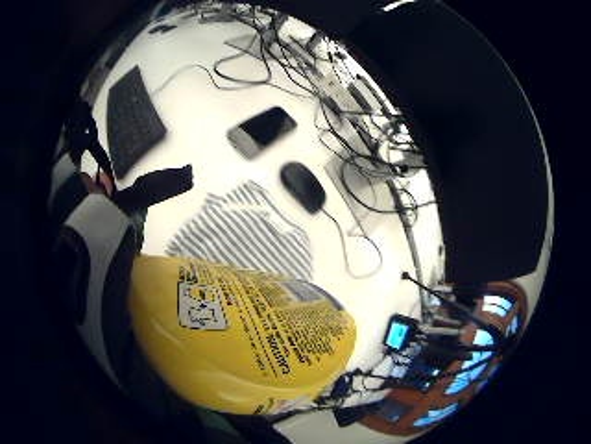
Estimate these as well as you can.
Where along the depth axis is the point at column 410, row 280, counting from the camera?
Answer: 42.3 cm
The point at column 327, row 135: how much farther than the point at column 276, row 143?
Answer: 7.4 cm
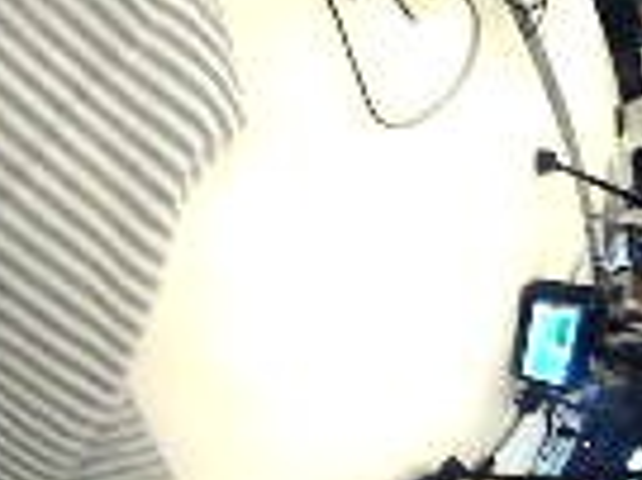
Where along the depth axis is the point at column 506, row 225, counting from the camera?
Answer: 41.3 cm
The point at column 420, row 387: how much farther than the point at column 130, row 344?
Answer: 18.6 cm
